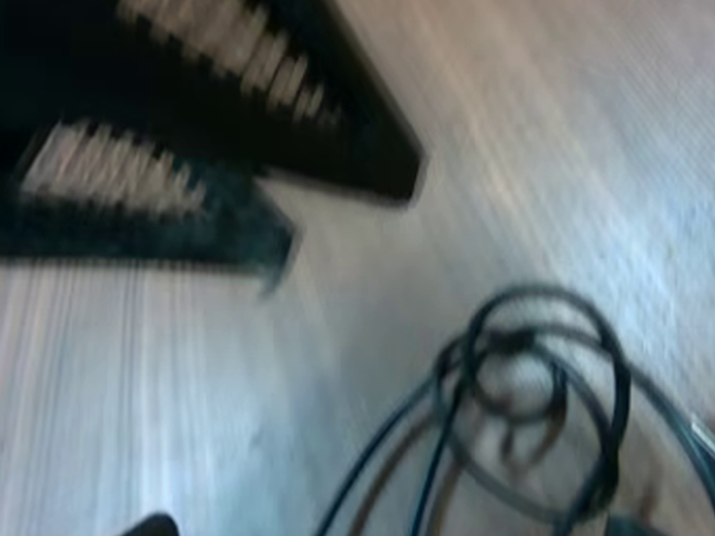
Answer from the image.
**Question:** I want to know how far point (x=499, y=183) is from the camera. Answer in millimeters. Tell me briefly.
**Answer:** 236 mm, roughly.

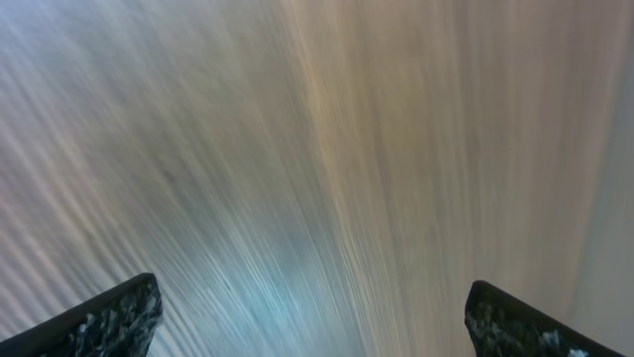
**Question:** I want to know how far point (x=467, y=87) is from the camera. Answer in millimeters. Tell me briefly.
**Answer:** 261 mm, roughly.

